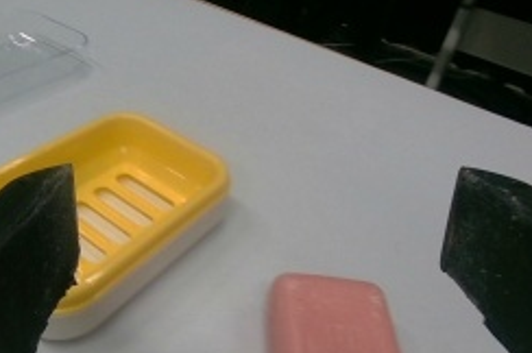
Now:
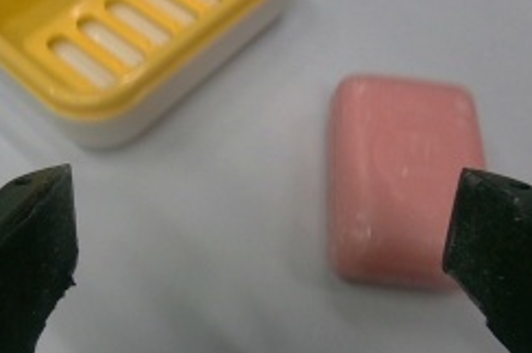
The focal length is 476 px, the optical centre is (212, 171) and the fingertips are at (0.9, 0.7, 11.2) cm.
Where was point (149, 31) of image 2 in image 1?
[110, 232]
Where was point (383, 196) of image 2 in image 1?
out of view
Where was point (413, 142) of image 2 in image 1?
[339, 332]
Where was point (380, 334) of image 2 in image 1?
out of view
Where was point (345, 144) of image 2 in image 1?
[282, 335]
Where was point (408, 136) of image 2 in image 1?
[335, 326]
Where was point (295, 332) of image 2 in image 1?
out of view
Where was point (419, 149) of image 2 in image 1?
[344, 338]
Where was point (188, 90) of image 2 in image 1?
[144, 284]
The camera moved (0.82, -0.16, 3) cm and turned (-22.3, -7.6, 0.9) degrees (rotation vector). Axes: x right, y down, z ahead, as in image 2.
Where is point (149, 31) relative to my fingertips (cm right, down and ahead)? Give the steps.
Same point in image 1: (110, 232)
Lens distortion: small
Corrected for the turn = (110, 232) rotated by (22.3, 7.6, -0.9) degrees = (173, 45)
Parallax in x = 173 - 149 = 24 px
Pixels from centre = 173 - 212 = -39 px
Depth = (focal length * move right - pixels from centre * move ahead) / parallax = (476 * 0.82 - (-39) * 3) / 24 = (390.32 - (-117)) / 24 = 507.32 / 24 = 21.1 cm
Right of the camera = (x - centre x) * depth / focal length = (149 - 212) * 21.1 / 476 = -2.8 cm
Down from the camera = (y - centre y) * depth / focal length = (31 - 171) * 21.1 / 476 = -6.2 cm
From the fingertips = (right, down, depth) - fingertips = (-2.8, -6.2, 21.1) - (0.9, 0.7, 11.2) = (-3.7, -6.9, 9.9) cm
Would closing now pinch that exact spot? no
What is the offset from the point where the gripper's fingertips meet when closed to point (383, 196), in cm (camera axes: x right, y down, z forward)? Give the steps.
Same point in image 1: out of view, so can't triangulate
Depth by eye ~ 15.8 cm
Right of the camera = (x - centre x) * depth / focal length = (383 - 212) * 15.8 / 476 = 5.7 cm
Down from the camera = (y - centre y) * depth / focal length = (196 - 171) * 15.8 / 476 = 0.8 cm
From the fingertips = (right, down, depth) - fingertips = (5.7, 0.8, 15.8) - (0.9, 0.7, 11.2) = (4.8, 0.1, 4.6) cm
Would closing now pinch that exact spot? no
